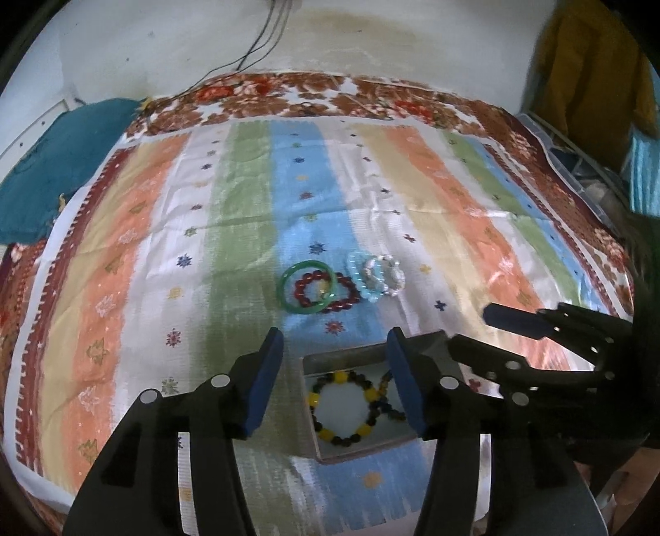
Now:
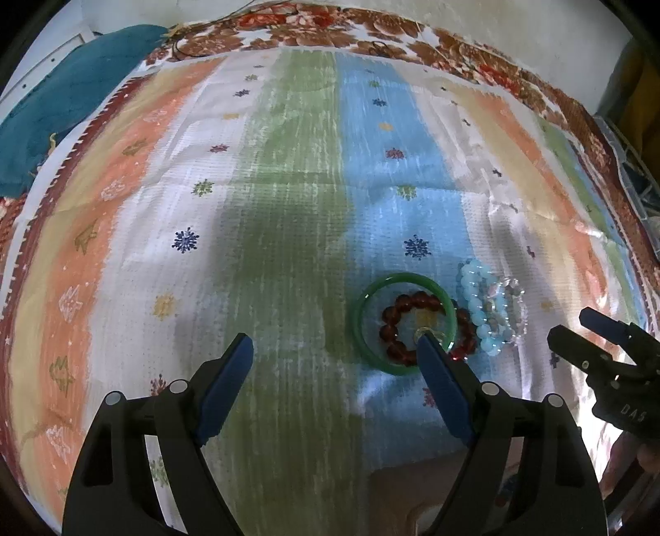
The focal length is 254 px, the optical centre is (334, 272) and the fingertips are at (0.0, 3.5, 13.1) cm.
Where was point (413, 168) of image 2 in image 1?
[318, 202]
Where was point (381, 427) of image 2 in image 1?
[299, 344]
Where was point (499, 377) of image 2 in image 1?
[384, 317]
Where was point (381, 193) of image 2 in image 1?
[295, 221]
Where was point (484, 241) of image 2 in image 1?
[367, 237]
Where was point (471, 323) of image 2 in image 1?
[352, 283]
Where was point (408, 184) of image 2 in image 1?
[312, 213]
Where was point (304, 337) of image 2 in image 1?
[252, 300]
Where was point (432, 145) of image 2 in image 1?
[333, 183]
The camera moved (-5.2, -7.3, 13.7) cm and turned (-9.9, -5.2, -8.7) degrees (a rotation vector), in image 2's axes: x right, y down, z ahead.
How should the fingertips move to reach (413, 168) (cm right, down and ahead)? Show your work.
Same point in image 1: (318, 202)
Lens distortion: too large to triangulate
Estimated depth: about 23.9 cm
Right of the camera: about 8.2 cm
Down from the camera: about -10.8 cm
Offset = (right, down, depth) - fingertips = (8.2, -10.8, 23.9) - (0.0, 3.5, 13.1) = (8.2, -14.3, 10.8) cm
Is that point where the fingertips would close? no
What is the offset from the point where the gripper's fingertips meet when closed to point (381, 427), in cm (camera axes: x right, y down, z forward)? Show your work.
Same point in image 1: (299, 344)
Lens distortion: too large to triangulate
Estimated depth: about 14.1 cm
Right of the camera: about 3.0 cm
Down from the camera: about 10.1 cm
Offset = (right, down, depth) - fingertips = (3.0, 10.1, 14.1) - (0.0, 3.5, 13.1) = (3.0, 6.6, 1.0) cm
Is that point where the fingertips would close? no
